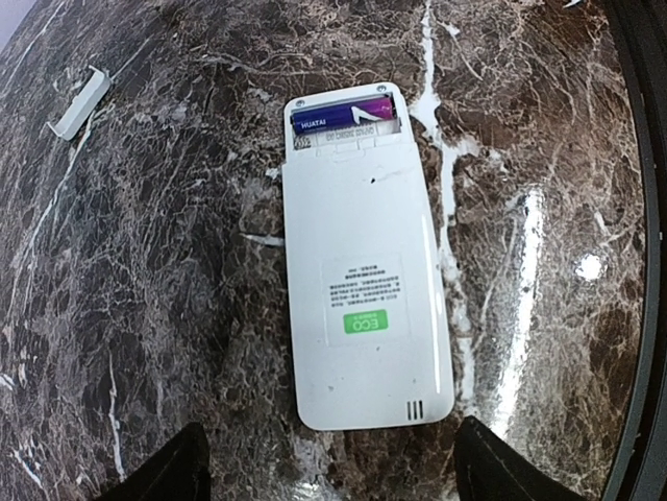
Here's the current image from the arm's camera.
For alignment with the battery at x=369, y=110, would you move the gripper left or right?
Right.
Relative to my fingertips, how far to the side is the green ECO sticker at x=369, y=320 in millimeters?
Right: 12mm.
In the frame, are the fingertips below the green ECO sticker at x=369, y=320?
Yes.
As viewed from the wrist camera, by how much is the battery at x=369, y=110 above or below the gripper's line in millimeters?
Up: 84mm.
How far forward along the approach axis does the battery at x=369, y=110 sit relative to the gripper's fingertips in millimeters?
92mm.
